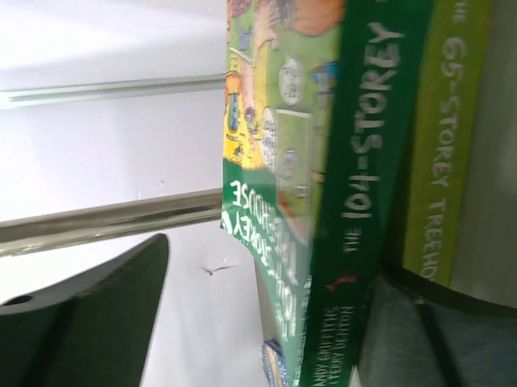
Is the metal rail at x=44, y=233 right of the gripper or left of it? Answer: Left
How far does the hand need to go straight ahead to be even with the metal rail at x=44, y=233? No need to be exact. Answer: 4 cm
